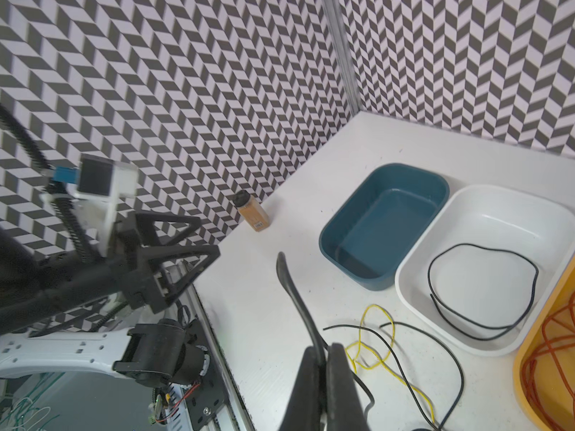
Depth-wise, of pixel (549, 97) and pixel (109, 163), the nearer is pixel (109, 163).
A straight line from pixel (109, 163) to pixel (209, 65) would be 42cm long.
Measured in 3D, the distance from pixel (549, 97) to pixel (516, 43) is 11cm.
